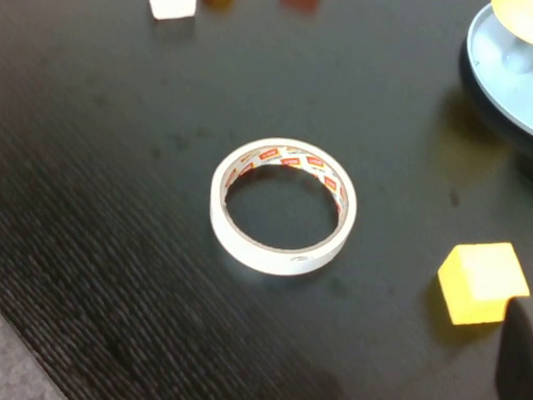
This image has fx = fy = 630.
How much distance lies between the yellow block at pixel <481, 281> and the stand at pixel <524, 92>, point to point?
around 7.5 in

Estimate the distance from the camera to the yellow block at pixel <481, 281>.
around 13.5 in

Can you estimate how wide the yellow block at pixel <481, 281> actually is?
around 1.8 in

